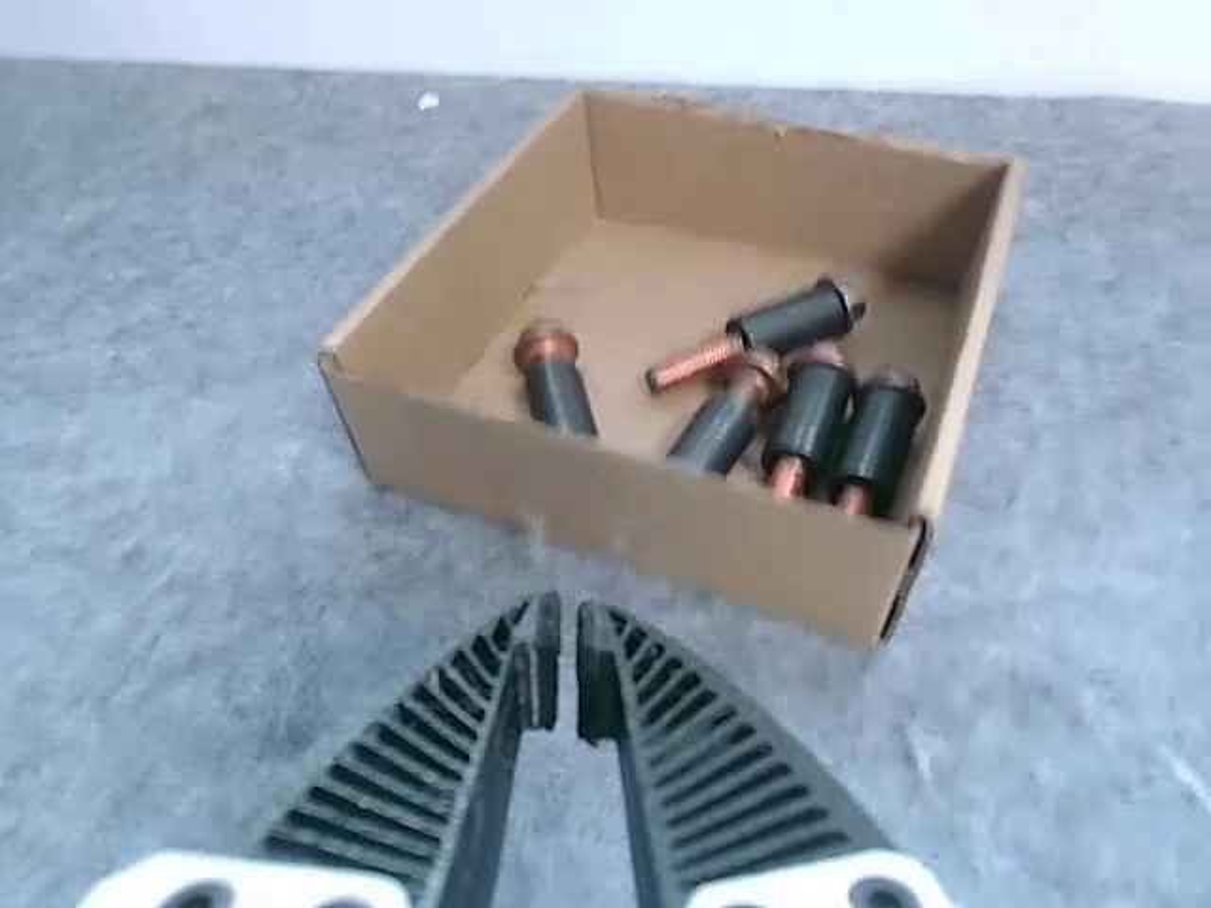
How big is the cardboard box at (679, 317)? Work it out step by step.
True size ≈ 15.0 cm
Endpoints: (431, 236), (964, 412)
Apparent size = √((964 - 431)² + (412 - 236)²) = 561 px
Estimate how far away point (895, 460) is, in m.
0.225
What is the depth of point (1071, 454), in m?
0.245
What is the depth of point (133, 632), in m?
0.218
